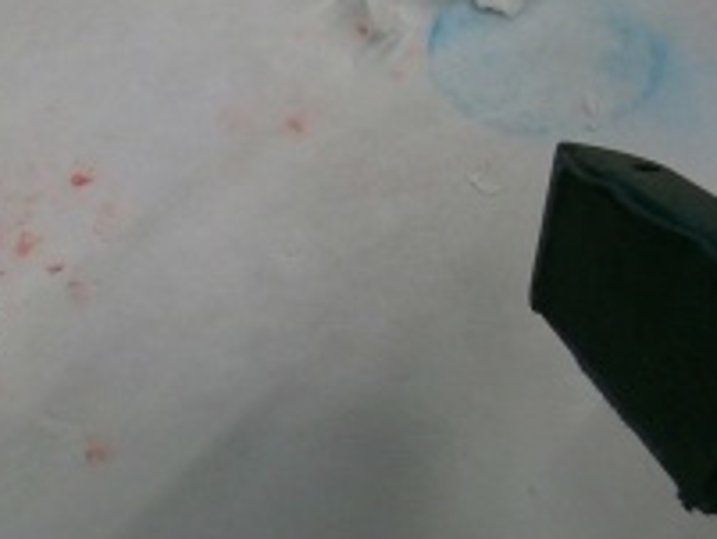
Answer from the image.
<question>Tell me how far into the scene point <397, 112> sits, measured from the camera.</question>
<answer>It's 0.158 m away.</answer>
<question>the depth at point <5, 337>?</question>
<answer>Roughly 0.137 m from the viewpoint.</answer>
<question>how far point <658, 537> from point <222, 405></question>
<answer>0.067 m or so.</answer>
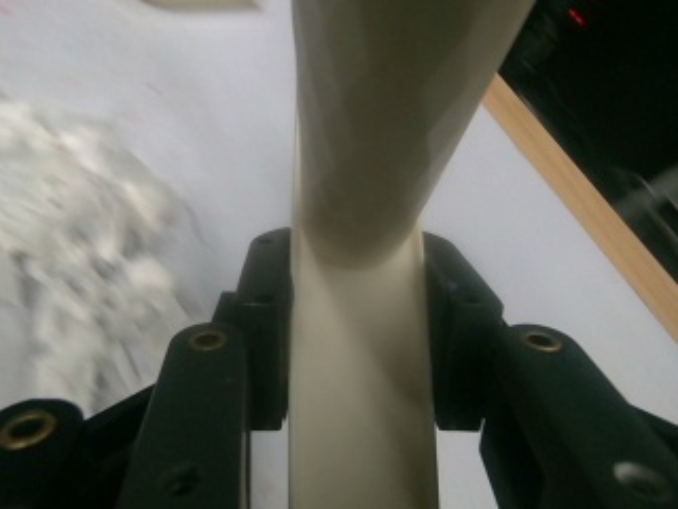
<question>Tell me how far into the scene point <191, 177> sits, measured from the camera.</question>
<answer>It's 0.247 m away.</answer>
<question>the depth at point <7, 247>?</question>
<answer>Roughly 0.187 m from the viewpoint.</answer>
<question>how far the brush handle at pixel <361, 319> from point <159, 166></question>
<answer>0.193 m or so.</answer>
